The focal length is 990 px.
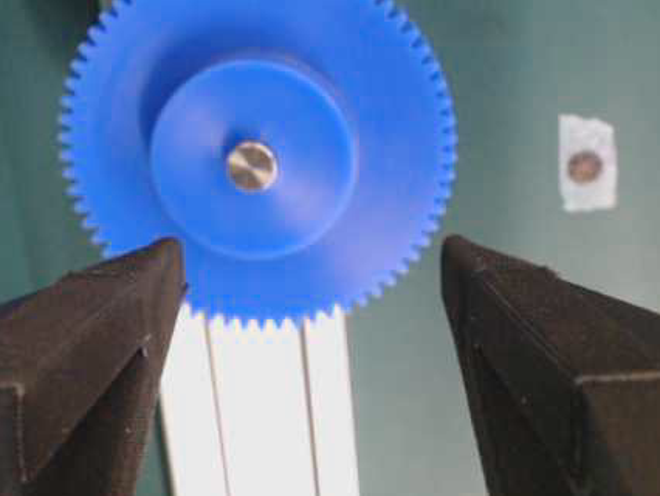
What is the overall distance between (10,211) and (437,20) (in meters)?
0.158

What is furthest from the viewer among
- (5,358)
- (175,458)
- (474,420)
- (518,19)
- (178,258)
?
(175,458)

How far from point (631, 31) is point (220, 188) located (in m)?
0.147

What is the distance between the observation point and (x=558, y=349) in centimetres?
10.3

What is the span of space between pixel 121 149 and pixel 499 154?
5.13 inches

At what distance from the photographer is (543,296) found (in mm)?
121

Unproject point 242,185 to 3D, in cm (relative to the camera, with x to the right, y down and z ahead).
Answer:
(-2.2, -1.6, 24.4)

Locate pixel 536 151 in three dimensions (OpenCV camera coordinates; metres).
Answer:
(0.068, -0.032, 0.324)

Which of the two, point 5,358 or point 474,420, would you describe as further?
point 474,420

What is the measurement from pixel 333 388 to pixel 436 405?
4.2 cm

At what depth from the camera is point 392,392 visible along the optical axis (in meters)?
0.357

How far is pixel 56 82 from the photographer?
0.322m

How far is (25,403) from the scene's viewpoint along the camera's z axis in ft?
0.343

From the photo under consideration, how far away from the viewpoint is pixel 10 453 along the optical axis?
100 millimetres

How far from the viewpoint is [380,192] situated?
0.841 feet

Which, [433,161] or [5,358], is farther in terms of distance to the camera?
[433,161]

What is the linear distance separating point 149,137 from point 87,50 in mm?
27

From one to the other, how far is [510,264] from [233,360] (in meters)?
0.210

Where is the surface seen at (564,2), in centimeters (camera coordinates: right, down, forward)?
(7.4, -7.7, 30.6)

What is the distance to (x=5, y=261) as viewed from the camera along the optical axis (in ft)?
1.133

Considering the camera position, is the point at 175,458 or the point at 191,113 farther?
the point at 175,458

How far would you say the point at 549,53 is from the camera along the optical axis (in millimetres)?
312

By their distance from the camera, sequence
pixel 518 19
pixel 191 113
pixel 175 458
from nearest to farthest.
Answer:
1. pixel 191 113
2. pixel 518 19
3. pixel 175 458
